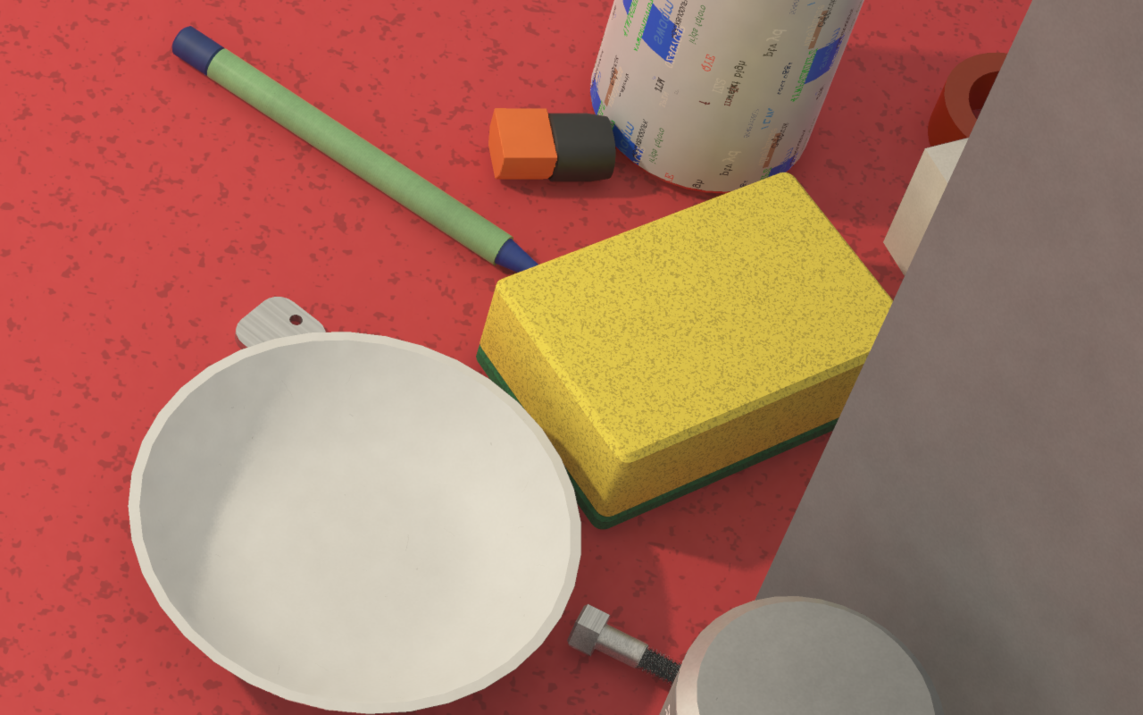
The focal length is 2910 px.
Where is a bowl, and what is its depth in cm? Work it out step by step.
Position in the image: (354, 522)
Endpoints: (129, 497), (579, 547)
Size in the image = √((579 - 129)² + (547 - 497)²) = 453 px
Actual size ≈ 12.5 cm
Depth = focal length × actual size / size in the image = 2910 × 12.5 / 453 = 80.3 cm
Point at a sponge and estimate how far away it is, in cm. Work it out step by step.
Position in the image: (687, 345)
Endpoints: (530, 414), (866, 267)
Size in the image = √((866 - 530)² + (414 - 267)²) = 367 px
Actual size ≈ 11.3 cm
Depth = focal length × actual size / size in the image = 2910 × 11.3 / 367 = 89.6 cm
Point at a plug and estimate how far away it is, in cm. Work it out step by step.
Position in the image: (551, 145)
Endpoints: (488, 144), (614, 144)
Size in the image = 614 - 488 = 126 px
Actual size ≈ 4.0 cm
Depth = focal length × actual size / size in the image = 2910 × 4.0 / 126 = 92.4 cm
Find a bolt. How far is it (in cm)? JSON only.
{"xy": [618, 644], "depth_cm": 81.7}
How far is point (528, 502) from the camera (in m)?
0.831
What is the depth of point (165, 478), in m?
0.809
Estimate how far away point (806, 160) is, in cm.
95.5
